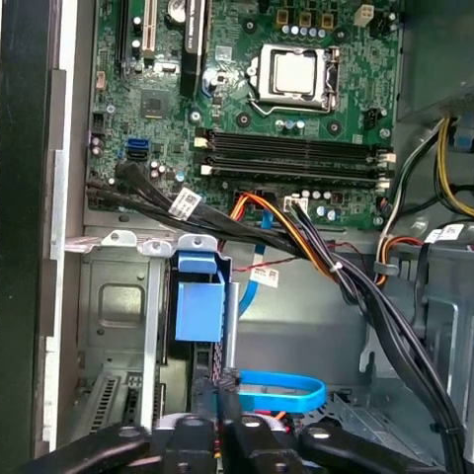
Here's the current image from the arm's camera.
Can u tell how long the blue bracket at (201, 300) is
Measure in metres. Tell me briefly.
Approximately 0.039 m.
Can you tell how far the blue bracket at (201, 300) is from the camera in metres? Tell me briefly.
Maybe 0.173 m.
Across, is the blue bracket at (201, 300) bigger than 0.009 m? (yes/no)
yes
